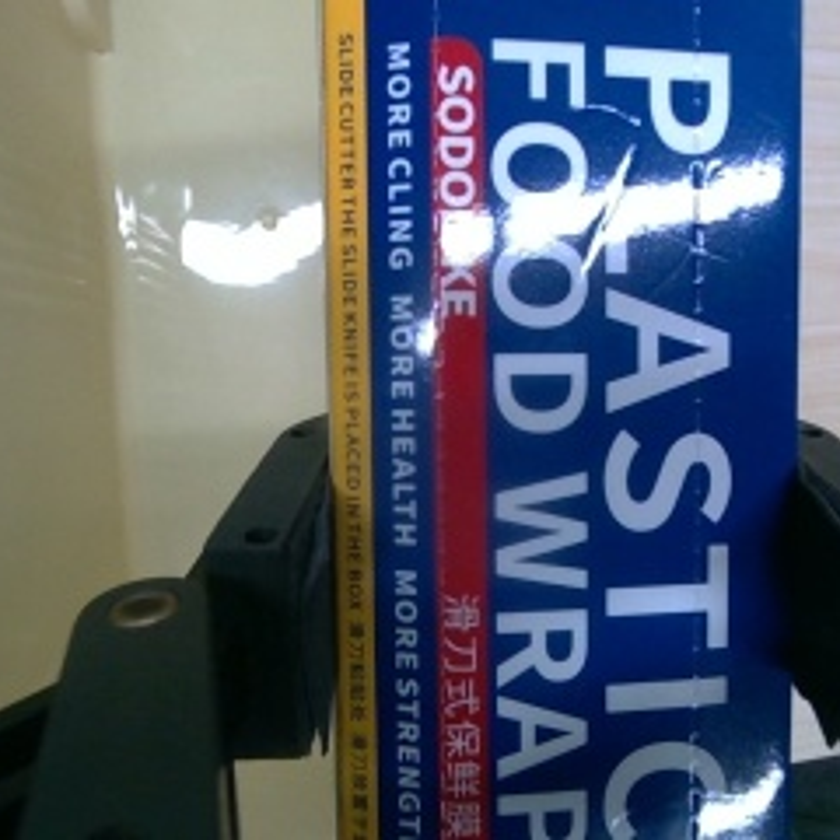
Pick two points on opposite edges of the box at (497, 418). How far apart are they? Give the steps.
True span ≈ 5.2 cm
Edge pixels: (334, 418), (792, 418)
Span in pixels = 792 - 334 = 458 px
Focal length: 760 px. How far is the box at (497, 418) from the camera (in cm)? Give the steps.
Depth = focal length · true span / span in pixels = 760 · 5.2 / 458 = 8.6 cm
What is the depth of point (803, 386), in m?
0.39
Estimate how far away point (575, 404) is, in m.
0.08
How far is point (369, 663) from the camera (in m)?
0.08
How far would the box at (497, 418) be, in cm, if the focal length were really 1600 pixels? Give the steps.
Depth = focal length · true span / span in pixels = 1600 · 5.2 / 458 = 18.2 cm
